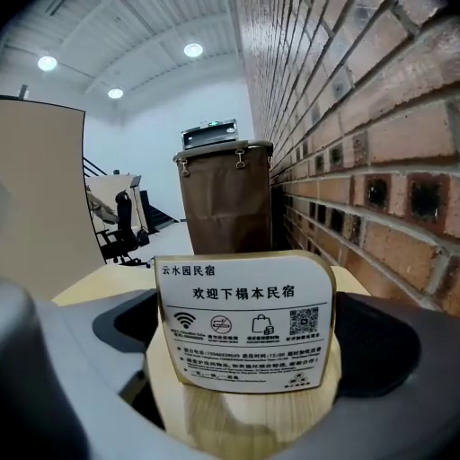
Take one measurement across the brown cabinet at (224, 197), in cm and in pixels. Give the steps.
Real span ≈ 35.4 cm
Edges: (183, 198), (269, 196)
Span in pixels = √((269 − 183)² + (198 − 196)²) = 86 px
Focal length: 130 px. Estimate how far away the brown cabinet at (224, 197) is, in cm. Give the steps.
Depth = focal length × real span / span in pixels = 130 × 35.4 / 86 = 53.5 cm
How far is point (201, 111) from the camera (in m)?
3.550
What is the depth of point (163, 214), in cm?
444.5
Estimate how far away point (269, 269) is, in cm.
7.3
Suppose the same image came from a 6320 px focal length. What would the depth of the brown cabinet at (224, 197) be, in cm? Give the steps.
Depth = focal length × real span / span in pixels = 6320 × 35.4 / 86 = 2601.5 cm
